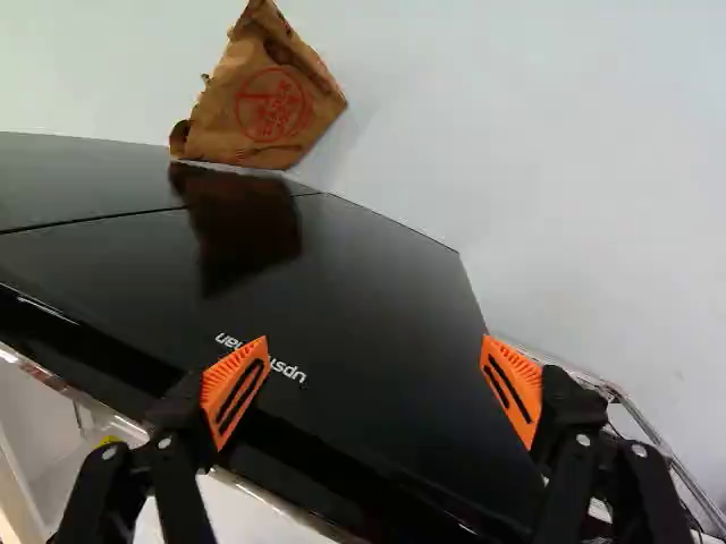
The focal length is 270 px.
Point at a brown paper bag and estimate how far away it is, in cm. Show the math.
Location: (268, 96)
Edge pixels: (211, 71), (321, 135)
Apparent size = √((321 − 211)² + (135 − 71)²) = 127 px
Real size ≈ 31.9 cm
Depth = focal length × real size ÷ apparent size = 270 × 31.9 ÷ 127 = 67.8 cm
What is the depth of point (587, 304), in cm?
86.0
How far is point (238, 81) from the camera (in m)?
0.563
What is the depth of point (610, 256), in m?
0.803
